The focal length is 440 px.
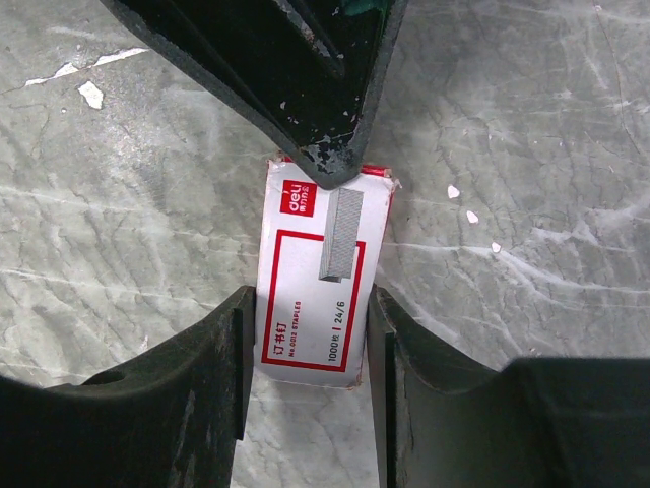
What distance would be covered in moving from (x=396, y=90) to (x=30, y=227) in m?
0.13

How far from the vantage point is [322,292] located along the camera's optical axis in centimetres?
13.5

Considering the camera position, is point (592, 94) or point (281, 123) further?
point (592, 94)

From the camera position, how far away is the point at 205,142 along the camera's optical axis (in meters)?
0.14

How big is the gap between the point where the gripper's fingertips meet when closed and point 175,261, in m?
0.05

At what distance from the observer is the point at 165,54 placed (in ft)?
0.29

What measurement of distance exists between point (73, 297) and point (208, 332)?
0.08 meters

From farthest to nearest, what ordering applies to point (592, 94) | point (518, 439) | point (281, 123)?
point (592, 94) → point (281, 123) → point (518, 439)

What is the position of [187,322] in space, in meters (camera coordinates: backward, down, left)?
(-0.157, 0.028, 0.049)

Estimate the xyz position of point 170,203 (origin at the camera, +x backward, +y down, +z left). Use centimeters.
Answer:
(-14.9, -1.4, 5.2)

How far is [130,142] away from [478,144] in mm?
114

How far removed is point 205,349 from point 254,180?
69mm

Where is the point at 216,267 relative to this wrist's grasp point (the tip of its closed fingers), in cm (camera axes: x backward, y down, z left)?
(-0.3, -1.0, 3.4)

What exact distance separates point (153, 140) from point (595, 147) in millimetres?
144

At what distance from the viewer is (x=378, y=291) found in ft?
0.45

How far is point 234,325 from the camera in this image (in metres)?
0.11

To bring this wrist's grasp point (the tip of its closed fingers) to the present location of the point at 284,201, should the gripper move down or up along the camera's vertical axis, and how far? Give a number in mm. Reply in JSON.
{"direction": "up", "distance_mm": 30}

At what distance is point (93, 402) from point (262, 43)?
3.09 inches

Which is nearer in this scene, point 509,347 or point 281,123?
point 281,123

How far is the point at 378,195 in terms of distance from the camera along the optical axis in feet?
0.42

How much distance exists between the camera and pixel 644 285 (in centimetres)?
14.9

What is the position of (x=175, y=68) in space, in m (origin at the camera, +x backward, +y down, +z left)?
(-0.140, -0.056, 0.048)

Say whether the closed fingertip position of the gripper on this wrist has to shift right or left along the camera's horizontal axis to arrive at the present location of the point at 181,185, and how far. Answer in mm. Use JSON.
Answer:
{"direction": "left", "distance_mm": 44}

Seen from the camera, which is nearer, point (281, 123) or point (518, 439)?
point (518, 439)

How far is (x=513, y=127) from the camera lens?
141mm

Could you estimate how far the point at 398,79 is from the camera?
5.47 inches

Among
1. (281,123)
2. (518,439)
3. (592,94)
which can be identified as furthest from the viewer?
(592,94)
